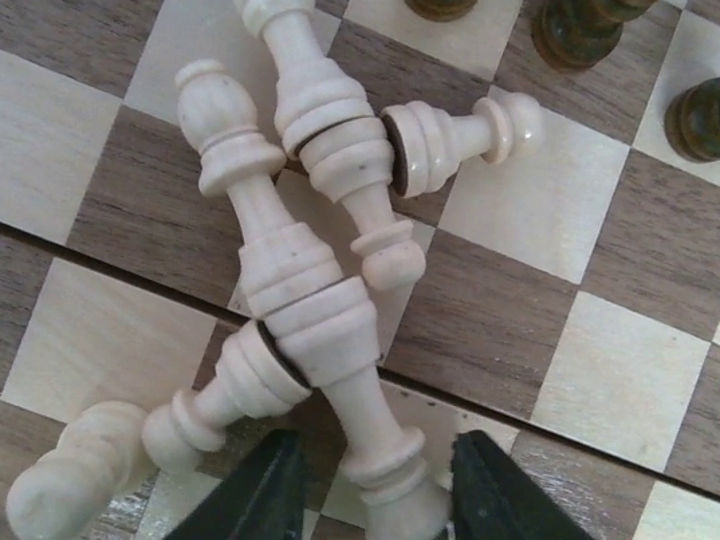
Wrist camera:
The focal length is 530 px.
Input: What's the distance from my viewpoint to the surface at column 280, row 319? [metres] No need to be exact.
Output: 0.08 metres.
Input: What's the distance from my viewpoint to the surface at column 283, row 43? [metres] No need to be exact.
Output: 0.09 metres.
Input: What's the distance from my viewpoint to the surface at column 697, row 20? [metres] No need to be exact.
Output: 0.10 metres.
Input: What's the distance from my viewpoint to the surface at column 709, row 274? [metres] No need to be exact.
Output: 0.10 metres.
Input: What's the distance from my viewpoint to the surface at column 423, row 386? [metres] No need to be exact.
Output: 0.10 metres.
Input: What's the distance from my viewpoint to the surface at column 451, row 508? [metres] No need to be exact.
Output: 0.09 metres.
